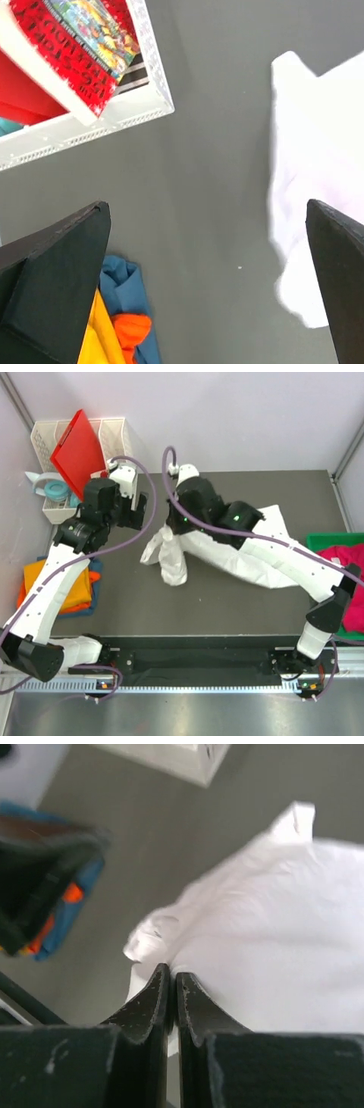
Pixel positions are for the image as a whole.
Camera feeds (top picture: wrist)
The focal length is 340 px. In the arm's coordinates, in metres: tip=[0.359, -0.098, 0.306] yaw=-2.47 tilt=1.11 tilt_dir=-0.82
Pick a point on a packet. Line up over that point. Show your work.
Packet: at (73, 27)
Going straight down, the gripper lands at: (246, 232)
Offset right in the picture: about -0.165 m
Offset up in the picture: about 0.205 m
Picture right, in the arm's axes = (cos(yaw), sin(yaw)) = (cos(-2.47), sin(-2.47)) = (-0.783, -0.622)
Picture up, in the arm's axes = (-sin(yaw), cos(yaw)) = (0.622, -0.783)
Move = offset right * picture right + offset up * picture up = -0.165 * (-0.783, -0.622) + 0.205 * (0.622, -0.783) = (0.257, -0.058) m
Target = tip + move = (0.359, -0.098) + (0.257, -0.058) = (0.616, -0.156) m
Length of the move = sqrt(0.257^2 + (-0.058)^2) = 0.263 m
Lined up already (within 0.02 m)? 0.263 >= 0.02, so no
